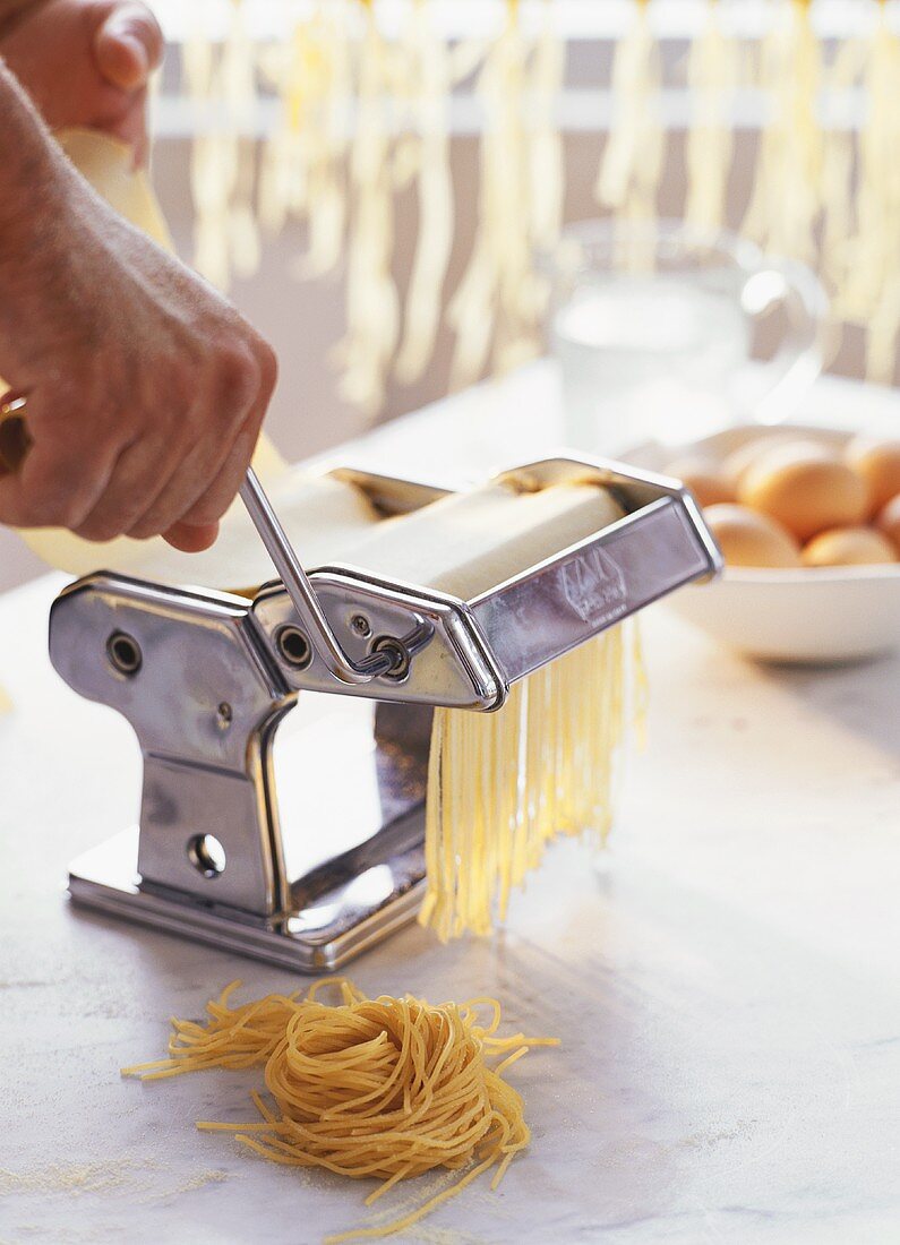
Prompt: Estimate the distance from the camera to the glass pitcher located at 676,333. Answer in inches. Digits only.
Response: 57

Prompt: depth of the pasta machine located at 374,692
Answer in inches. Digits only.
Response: 34

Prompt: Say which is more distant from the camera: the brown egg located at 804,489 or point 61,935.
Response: brown egg located at 804,489

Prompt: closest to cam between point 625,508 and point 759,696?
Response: point 625,508

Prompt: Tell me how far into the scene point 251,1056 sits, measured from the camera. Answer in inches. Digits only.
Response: 34

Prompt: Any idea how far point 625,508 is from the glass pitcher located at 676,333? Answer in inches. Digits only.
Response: 20

